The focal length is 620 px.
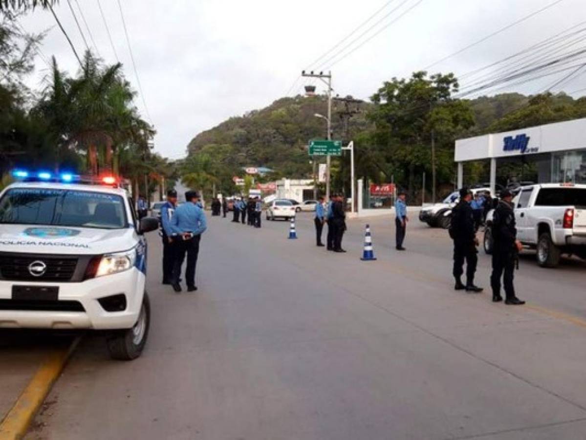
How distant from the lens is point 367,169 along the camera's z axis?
56125mm

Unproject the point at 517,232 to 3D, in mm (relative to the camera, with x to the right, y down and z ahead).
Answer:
(5948, 330, 16375)

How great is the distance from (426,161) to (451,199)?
22.8 m

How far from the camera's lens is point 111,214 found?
746cm

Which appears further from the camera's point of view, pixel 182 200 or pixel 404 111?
pixel 404 111

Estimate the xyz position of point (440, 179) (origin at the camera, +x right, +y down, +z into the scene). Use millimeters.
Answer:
(13065, -3624, 54969)

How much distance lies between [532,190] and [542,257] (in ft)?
6.54

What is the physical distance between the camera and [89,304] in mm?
5695

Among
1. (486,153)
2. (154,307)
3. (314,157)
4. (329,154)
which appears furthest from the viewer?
(314,157)

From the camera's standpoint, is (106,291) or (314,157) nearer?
(106,291)

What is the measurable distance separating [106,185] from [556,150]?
2542cm

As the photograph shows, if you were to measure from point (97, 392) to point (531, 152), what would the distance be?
29.0 m

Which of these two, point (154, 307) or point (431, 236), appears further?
point (431, 236)

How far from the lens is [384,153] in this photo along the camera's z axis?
2288 inches

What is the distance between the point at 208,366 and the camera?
623 cm

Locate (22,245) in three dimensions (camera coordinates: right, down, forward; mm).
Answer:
(-2489, 232, 5699)

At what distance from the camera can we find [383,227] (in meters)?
34.8

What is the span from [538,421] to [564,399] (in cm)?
61

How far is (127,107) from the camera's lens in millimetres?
41719

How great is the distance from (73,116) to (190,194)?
54.8ft

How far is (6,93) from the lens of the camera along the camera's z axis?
18469 millimetres

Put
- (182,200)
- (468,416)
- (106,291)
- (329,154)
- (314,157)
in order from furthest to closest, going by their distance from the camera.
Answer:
(314,157)
(329,154)
(182,200)
(106,291)
(468,416)

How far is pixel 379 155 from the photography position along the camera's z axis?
58.0 m
